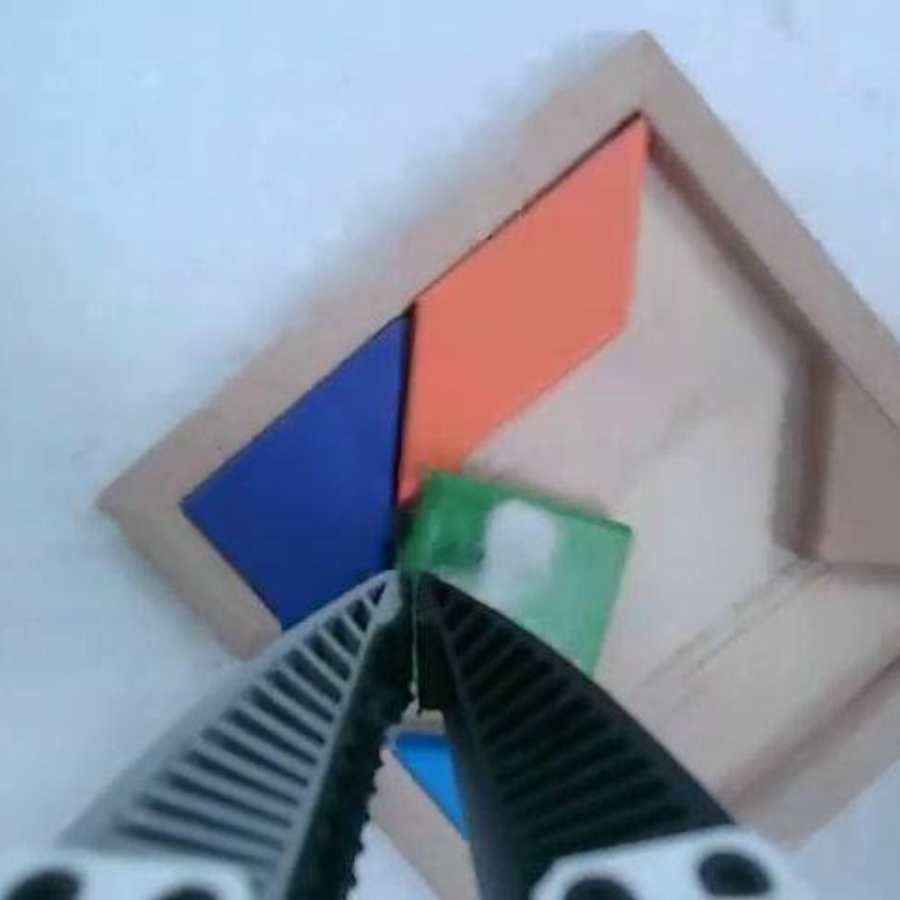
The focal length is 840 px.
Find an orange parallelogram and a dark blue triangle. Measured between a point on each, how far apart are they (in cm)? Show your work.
Orange parallelogram: at (529, 310), depth ≈ 14.4 cm
Dark blue triangle: at (312, 497), depth ≈ 14.1 cm
Difference across the image ≈ 4.8 cm
Depth difference = 14.4 - 14.1 = 0.3 cm
Straight-line distance = √(difference across the image² + depth difference²) = √(4.8² + 0.3²) = 4.8 cm
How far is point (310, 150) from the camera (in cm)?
14.9
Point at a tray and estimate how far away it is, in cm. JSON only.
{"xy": [839, 285], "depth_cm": 14.7}
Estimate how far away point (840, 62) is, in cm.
15.2
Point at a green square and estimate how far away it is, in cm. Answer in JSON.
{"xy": [518, 563], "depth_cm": 14.1}
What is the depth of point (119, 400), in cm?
14.8
